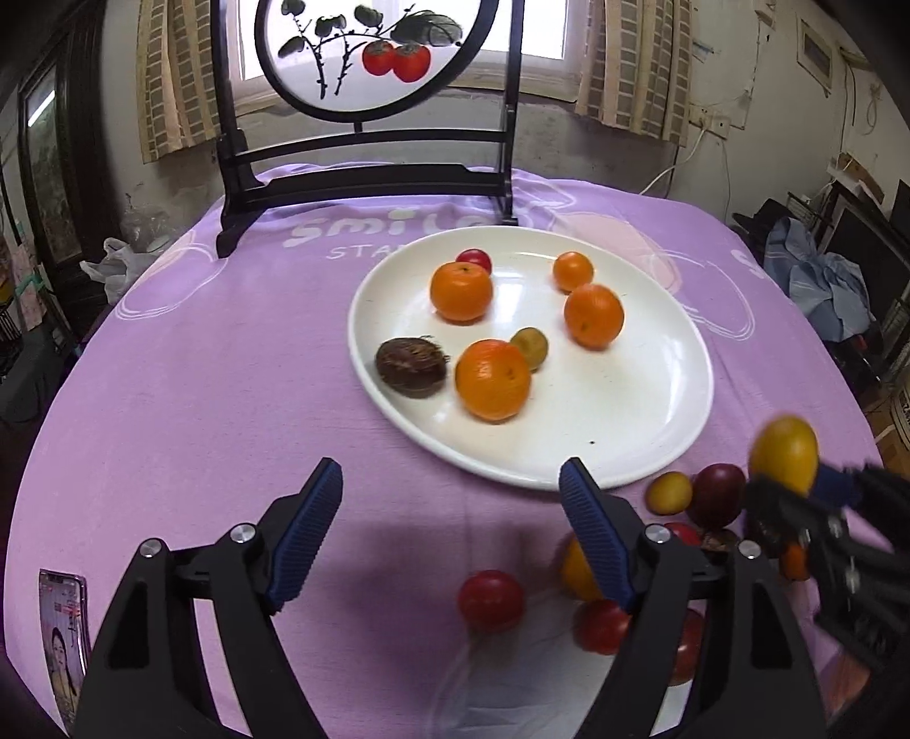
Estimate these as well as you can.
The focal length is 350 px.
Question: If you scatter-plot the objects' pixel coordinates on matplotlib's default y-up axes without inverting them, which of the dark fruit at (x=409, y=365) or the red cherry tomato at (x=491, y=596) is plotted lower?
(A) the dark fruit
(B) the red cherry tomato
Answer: (A) the dark fruit

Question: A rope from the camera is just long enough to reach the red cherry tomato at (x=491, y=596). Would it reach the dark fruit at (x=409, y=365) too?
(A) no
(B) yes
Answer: (A) no

